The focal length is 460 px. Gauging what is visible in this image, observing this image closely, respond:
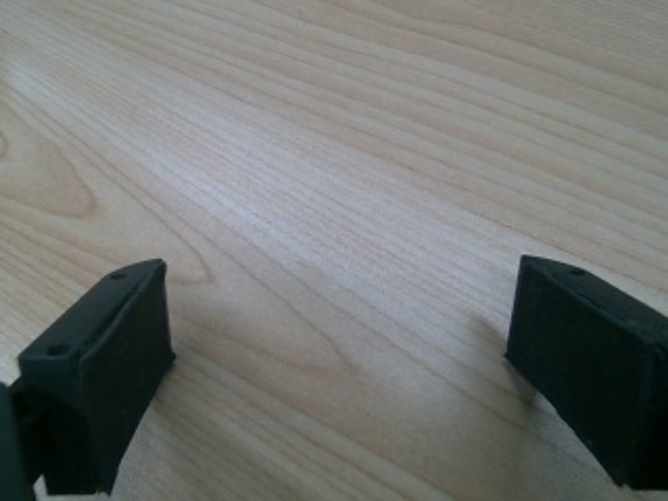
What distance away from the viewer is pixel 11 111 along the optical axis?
137 mm

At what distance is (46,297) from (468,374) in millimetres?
105

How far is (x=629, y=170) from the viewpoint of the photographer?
0.456 feet

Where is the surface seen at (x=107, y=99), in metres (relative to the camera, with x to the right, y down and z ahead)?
(-0.074, -0.049, 0.142)

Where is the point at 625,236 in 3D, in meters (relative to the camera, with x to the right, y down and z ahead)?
(0.078, -0.004, 0.128)

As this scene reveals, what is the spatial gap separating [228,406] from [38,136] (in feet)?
0.337

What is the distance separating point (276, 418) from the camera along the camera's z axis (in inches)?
3.94

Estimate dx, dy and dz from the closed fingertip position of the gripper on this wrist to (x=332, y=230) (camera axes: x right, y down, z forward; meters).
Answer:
(-0.001, -0.012, 0.011)

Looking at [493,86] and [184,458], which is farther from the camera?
[493,86]

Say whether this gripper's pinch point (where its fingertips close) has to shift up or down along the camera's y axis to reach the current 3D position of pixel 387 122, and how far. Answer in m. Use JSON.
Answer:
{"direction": "up", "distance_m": 0.047}

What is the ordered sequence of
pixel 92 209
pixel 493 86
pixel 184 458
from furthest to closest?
pixel 493 86 > pixel 92 209 > pixel 184 458

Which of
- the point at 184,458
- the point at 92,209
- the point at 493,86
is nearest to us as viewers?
the point at 184,458

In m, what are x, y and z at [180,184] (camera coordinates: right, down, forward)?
(-0.044, -0.019, 0.128)

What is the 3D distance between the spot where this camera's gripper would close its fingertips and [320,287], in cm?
0.5

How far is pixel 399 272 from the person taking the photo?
11.8cm

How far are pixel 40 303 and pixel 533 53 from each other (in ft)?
0.568

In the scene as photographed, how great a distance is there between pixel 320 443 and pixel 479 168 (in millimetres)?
89

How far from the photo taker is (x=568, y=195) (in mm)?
133

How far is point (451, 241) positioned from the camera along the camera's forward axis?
12.4 centimetres

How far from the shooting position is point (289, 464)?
9.6cm

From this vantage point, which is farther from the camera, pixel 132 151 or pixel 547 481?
pixel 132 151

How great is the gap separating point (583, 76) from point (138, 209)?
0.491 ft

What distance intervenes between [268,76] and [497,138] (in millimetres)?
76

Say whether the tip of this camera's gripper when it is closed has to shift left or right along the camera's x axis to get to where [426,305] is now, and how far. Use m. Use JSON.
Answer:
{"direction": "right", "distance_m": 0.023}

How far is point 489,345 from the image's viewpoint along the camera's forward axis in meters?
0.111

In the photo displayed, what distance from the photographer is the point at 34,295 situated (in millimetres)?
109
